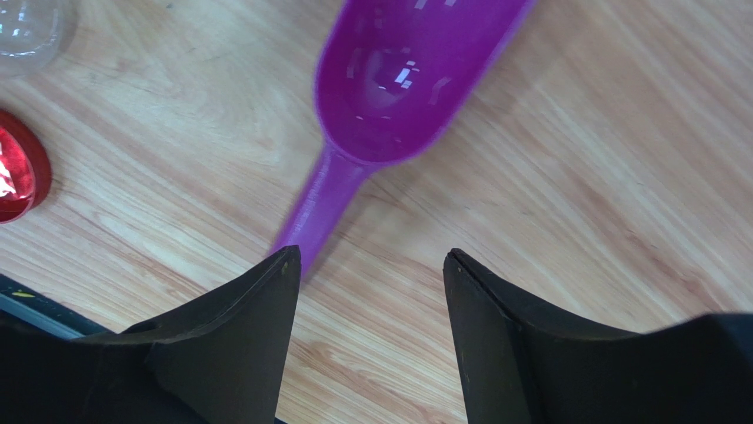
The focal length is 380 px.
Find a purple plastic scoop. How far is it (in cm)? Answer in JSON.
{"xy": [412, 49], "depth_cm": 16.2}
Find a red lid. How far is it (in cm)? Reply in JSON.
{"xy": [25, 162], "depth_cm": 19.9}
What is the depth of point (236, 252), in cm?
22.5
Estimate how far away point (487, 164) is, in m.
0.20
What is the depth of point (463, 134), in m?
0.20
